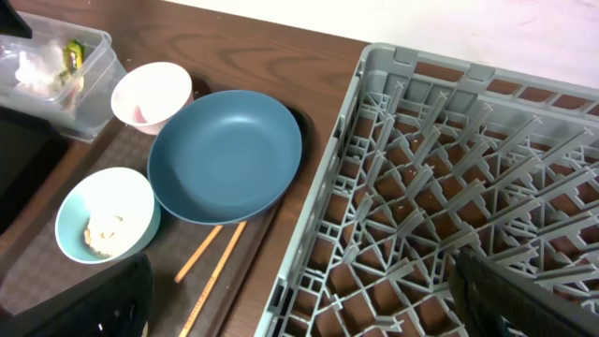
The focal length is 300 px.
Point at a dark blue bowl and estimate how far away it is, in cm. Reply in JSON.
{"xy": [223, 162], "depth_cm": 43.7}
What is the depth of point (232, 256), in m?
0.380
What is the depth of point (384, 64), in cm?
42.2
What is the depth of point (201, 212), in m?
0.394
